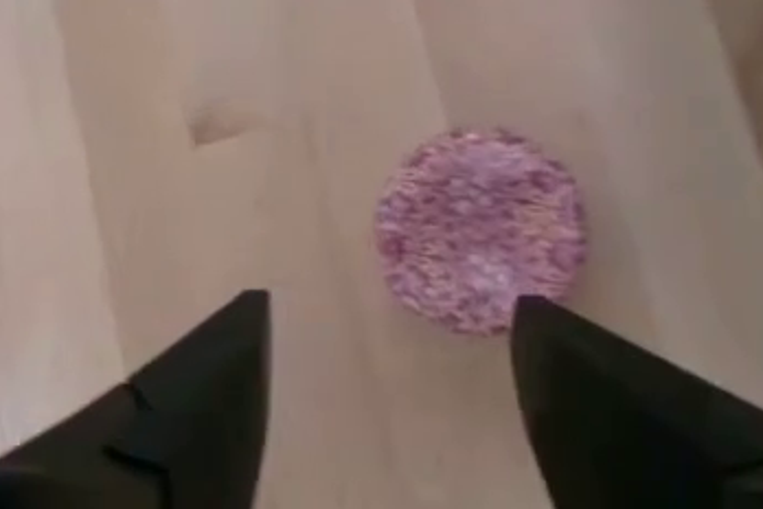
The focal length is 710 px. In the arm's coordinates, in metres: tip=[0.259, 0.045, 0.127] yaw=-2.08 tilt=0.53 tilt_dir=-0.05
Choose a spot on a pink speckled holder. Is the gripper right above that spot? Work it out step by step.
Pink speckled holder: pixel (483, 231)
Where the gripper would land: (457, 305)
Error right in the picture ~ 0.008 m
Error up in the picture ~ 0.021 m
Picture right, in the arm's axes = (cos(yaw), sin(yaw)) = (cos(-2.08), sin(-2.08)) = (-0.487, -0.873)
Picture up, in the arm's axes = (-sin(yaw), cos(yaw)) = (0.873, -0.487)
Move = error right * picture right + error up * picture up = 0.008 * (-0.487, -0.873) + 0.021 * (0.873, -0.487) = (0.014, -0.017) m
Target = tip + move = (0.259, 0.045) + (0.014, -0.017) = (0.273, 0.028) m
Length of the move = sqrt(0.014**2 + (-0.017)**2) = 0.022 m
Lined up (within 0.02 m)? 0.022 >= 0.02, so no
